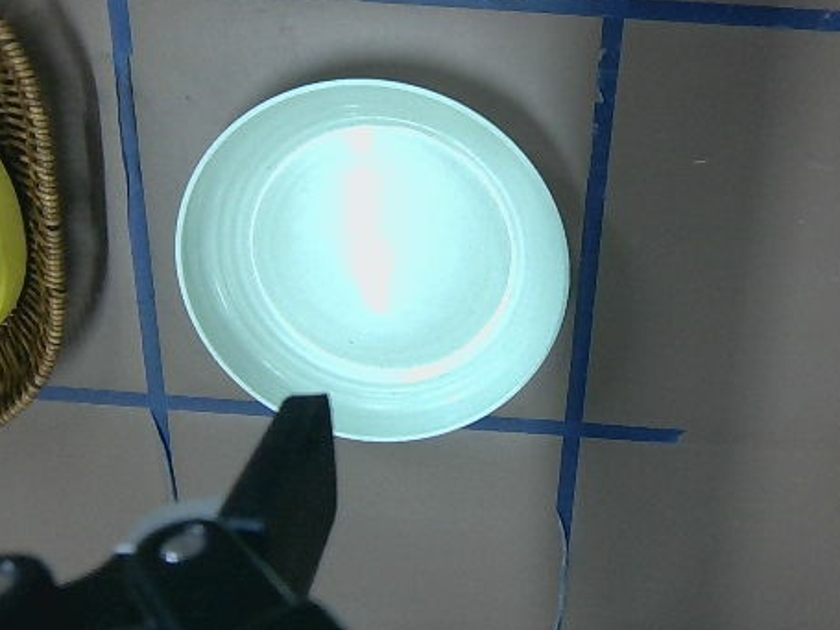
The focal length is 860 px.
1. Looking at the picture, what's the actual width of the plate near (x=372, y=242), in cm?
I'd put it at 19.5 cm.
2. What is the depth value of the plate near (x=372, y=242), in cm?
44.5 cm or so.
